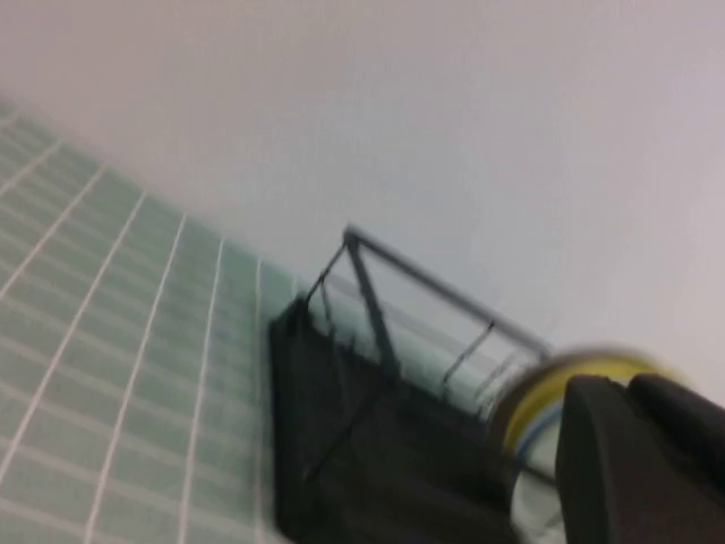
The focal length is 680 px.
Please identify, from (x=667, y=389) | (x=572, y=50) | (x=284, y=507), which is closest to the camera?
(x=667, y=389)

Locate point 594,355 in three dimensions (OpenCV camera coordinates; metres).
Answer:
(0.204, 0.063, 0.590)

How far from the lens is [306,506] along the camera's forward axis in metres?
0.445

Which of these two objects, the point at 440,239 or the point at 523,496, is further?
the point at 440,239

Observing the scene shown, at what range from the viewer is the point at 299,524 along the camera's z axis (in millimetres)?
439

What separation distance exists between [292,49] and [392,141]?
0.447 feet

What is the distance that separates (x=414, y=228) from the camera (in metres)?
0.773

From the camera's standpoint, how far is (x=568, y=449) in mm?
114

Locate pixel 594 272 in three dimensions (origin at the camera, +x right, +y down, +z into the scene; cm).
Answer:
(28.2, -1.0, 81.4)

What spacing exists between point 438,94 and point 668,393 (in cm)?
63.3

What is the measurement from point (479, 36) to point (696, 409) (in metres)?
0.641

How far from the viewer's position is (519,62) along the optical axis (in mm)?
692

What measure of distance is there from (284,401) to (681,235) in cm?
51.4

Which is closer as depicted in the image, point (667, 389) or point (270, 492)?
point (667, 389)

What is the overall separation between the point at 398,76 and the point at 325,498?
1.404ft

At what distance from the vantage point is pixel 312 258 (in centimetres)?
78.2

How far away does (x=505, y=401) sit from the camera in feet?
2.029

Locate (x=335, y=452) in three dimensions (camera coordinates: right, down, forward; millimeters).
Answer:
(-14, 123, 493)

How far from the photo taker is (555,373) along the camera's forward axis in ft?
1.947

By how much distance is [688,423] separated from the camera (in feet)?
0.310

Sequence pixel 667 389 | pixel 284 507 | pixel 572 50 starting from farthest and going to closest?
pixel 572 50, pixel 284 507, pixel 667 389

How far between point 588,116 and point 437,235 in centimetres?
20.0
